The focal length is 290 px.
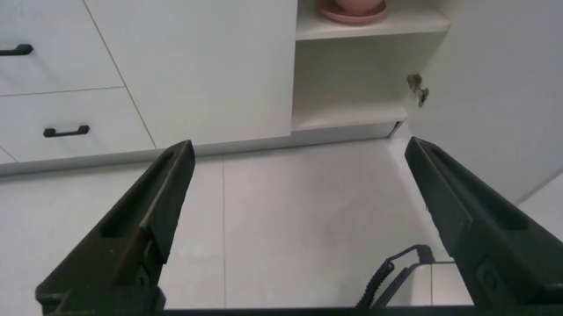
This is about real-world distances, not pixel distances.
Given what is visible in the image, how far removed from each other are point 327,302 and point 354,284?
86 millimetres

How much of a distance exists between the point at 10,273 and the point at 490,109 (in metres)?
1.200

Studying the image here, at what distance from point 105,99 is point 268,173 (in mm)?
481

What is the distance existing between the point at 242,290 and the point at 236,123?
430 mm

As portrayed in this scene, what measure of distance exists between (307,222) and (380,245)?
20.5 centimetres

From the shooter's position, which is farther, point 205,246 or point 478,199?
point 205,246

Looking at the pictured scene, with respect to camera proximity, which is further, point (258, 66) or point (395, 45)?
point (395, 45)

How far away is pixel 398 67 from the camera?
88.4 centimetres

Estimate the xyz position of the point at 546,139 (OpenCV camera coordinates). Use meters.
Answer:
(0.511, -0.043, 0.534)

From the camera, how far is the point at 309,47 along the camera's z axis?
1.134m

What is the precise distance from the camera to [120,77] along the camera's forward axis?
629 mm

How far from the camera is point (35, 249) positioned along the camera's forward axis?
732mm

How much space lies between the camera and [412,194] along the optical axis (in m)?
0.876

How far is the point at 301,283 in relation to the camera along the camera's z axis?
702mm

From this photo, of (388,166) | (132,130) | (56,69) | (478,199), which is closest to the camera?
(478,199)

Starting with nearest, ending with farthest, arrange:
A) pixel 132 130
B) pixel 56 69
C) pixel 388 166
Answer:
1. pixel 56 69
2. pixel 132 130
3. pixel 388 166

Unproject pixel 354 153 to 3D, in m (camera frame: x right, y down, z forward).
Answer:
(0.255, -0.029, 0.970)

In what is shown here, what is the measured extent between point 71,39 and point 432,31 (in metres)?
0.787

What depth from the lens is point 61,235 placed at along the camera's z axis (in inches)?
29.80

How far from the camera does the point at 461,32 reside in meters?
0.651

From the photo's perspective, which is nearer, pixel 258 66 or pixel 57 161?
pixel 258 66

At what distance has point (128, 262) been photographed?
73mm

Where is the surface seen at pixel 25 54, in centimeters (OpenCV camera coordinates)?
(-50.5, -21.4, 56.1)
